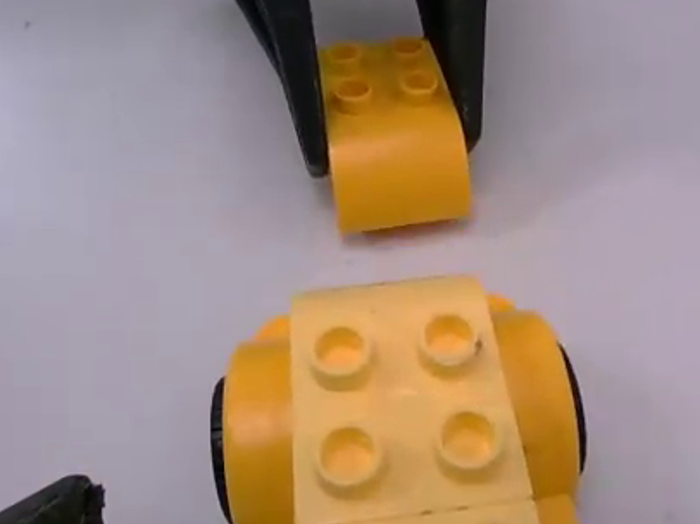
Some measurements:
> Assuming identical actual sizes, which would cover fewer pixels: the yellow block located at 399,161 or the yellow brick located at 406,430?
The yellow block.
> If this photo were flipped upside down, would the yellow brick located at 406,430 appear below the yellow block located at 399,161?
No.
